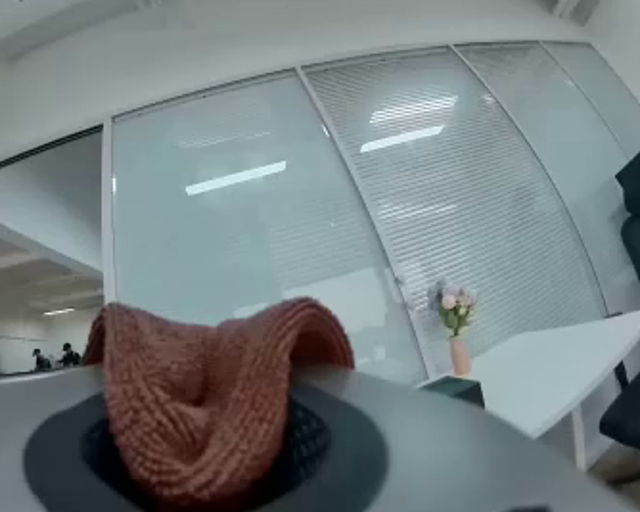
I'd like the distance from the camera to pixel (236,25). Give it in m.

Relative to the camera, pixel (236,25) sits at a depth of 1.444m.

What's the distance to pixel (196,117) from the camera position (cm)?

The z-distance from the camera to pixel (196,117) is 122.9cm.

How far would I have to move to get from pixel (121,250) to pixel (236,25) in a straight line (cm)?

A straight line from pixel (121,250) to pixel (236,25) would be 157.9cm long.

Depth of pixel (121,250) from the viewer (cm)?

The distance from the camera to pixel (121,250) is 101.1cm.

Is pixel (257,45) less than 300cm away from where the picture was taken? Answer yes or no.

yes

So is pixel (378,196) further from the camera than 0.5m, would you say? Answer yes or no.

yes

